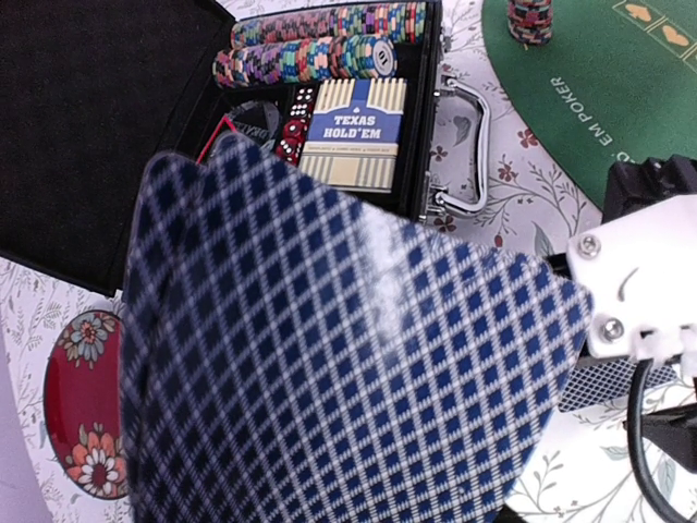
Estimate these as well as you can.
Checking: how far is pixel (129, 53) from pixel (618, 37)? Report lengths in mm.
434 mm
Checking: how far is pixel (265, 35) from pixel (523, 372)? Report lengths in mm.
334 mm
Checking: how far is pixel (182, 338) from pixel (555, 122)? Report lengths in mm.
276 mm
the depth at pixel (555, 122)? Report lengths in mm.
230 mm
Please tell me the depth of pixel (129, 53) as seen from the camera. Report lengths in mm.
241 mm
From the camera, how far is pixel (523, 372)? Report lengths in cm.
4.7 cm
